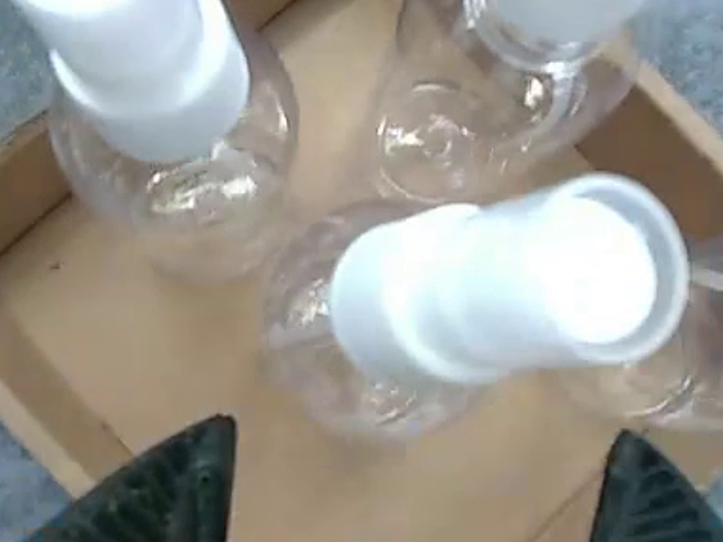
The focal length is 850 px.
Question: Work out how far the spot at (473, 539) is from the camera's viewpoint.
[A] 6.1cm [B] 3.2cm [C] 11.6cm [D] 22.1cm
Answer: [D] 22.1cm

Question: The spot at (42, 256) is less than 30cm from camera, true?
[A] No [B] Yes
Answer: [B] Yes

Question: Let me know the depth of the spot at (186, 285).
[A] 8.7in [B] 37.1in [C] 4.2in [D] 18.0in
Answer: [A] 8.7in

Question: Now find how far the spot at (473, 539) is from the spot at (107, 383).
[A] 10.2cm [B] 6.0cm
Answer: [A] 10.2cm

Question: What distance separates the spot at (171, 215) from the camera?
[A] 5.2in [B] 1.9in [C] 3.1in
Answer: [A] 5.2in

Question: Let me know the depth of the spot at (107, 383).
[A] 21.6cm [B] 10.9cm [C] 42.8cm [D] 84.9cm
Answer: [A] 21.6cm

